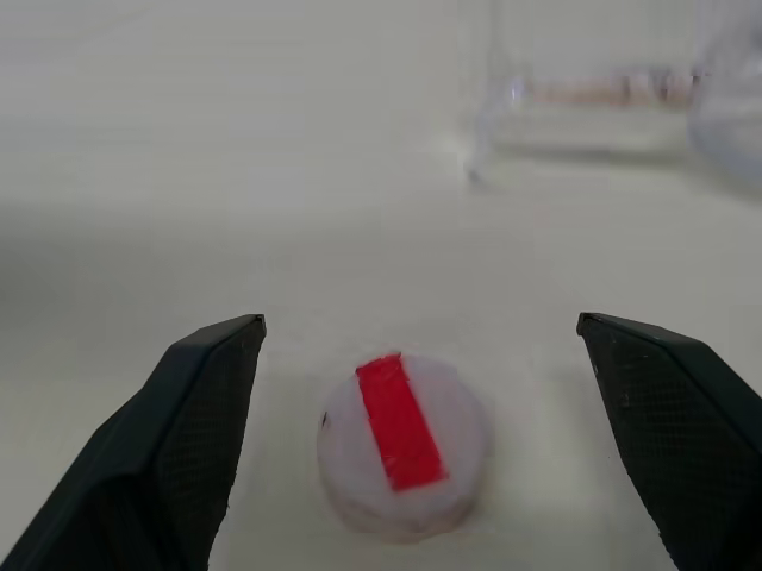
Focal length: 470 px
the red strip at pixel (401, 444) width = 0.010m.
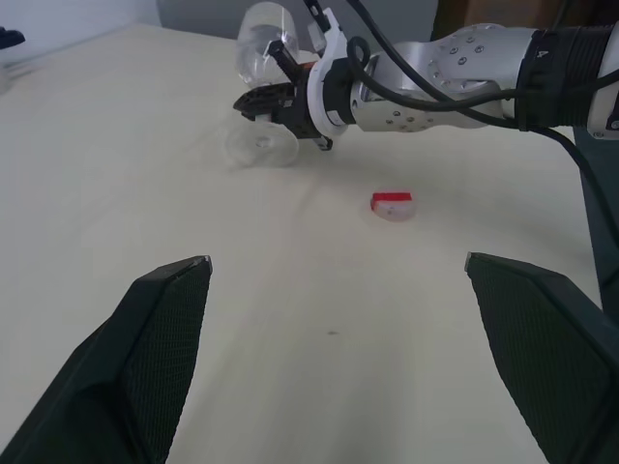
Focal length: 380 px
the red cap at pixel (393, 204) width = 0.040m.
